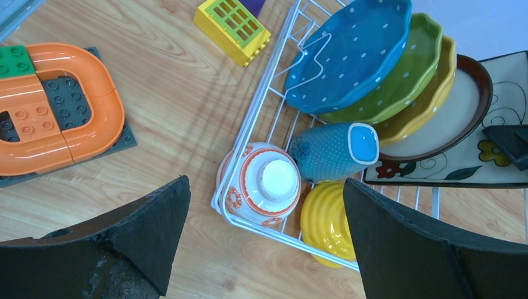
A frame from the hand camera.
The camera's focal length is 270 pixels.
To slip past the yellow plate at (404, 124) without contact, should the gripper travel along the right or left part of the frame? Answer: Left
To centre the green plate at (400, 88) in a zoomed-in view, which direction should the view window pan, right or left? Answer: Right
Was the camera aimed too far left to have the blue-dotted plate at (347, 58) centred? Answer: Yes
